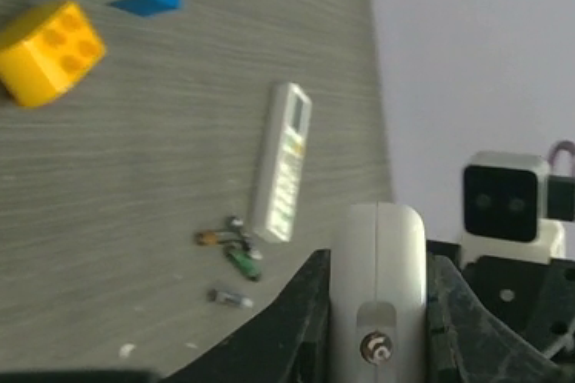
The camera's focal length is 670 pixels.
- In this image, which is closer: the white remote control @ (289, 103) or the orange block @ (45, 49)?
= orange block
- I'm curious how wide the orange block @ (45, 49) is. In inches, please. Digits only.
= 2
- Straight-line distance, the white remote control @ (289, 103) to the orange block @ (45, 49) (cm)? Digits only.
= 29
